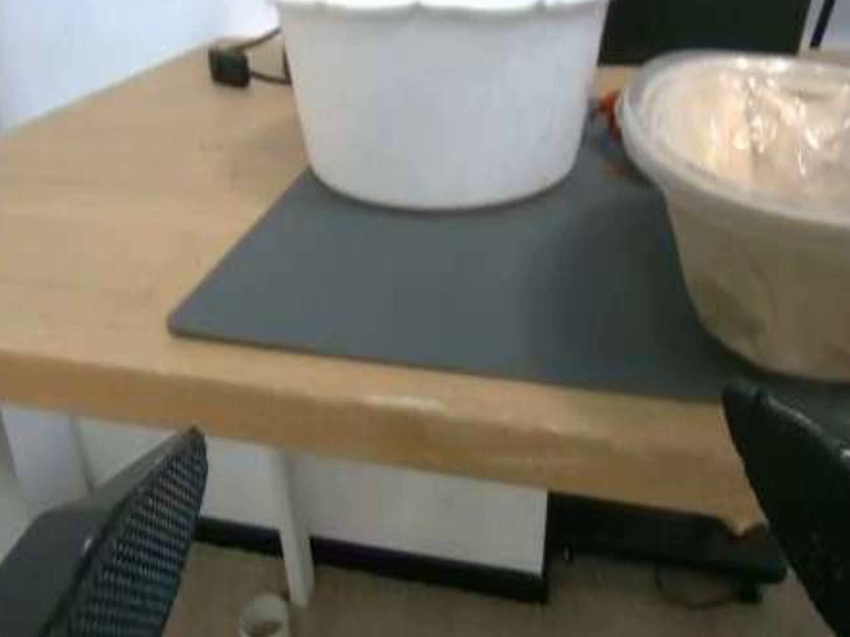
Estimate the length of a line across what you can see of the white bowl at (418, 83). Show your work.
Physical size ~ 17.8 cm
Opposite edges: (293, 83), (591, 83)
Size in pixels = 591 - 293 = 298 px
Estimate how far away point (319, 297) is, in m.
0.295
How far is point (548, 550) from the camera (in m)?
1.165
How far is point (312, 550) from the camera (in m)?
1.208
